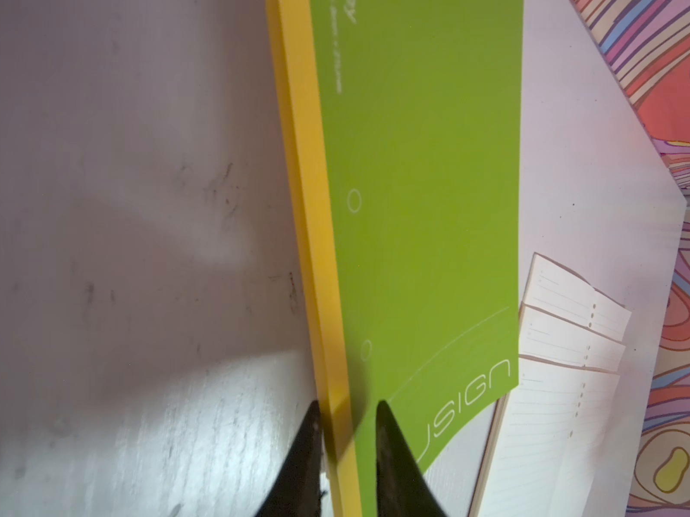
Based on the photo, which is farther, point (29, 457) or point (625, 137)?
point (625, 137)

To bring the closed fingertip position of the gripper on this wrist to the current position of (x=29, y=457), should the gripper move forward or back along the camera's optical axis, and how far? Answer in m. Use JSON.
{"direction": "back", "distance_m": 0.019}

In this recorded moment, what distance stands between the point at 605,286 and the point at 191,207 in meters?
0.421

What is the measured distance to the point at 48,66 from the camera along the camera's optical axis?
0.228ft

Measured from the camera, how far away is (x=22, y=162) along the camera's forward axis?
0.069 metres

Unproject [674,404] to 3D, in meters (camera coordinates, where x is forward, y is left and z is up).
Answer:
(0.585, -0.671, -0.279)

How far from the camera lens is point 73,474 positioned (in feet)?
0.271

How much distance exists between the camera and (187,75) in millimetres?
85

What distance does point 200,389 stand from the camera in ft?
0.322

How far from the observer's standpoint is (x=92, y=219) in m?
0.077

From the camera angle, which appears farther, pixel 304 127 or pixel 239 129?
pixel 239 129

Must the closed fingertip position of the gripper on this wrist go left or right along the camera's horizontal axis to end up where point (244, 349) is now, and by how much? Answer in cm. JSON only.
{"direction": "left", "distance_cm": 3.7}

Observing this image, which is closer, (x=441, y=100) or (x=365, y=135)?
(x=365, y=135)

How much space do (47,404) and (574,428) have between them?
1.416 feet

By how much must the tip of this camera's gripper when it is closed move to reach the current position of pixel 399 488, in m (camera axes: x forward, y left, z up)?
(-0.034, -0.010, 0.004)

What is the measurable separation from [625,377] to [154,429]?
2.007ft

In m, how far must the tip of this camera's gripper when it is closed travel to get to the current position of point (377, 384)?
0.022

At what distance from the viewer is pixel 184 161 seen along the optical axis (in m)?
0.087

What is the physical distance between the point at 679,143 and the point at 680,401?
48.8cm

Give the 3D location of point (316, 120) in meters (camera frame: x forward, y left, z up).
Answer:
(0.074, 0.007, 0.033)

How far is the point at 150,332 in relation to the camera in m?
0.088

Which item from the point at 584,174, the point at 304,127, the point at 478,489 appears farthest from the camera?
the point at 584,174

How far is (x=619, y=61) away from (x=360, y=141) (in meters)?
0.387

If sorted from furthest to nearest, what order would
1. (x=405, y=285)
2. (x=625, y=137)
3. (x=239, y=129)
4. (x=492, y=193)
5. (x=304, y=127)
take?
(x=625, y=137) > (x=492, y=193) > (x=405, y=285) > (x=239, y=129) > (x=304, y=127)

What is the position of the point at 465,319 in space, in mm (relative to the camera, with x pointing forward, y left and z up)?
(154, -64, -30)

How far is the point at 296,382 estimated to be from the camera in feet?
0.388

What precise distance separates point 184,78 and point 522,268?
22.7cm
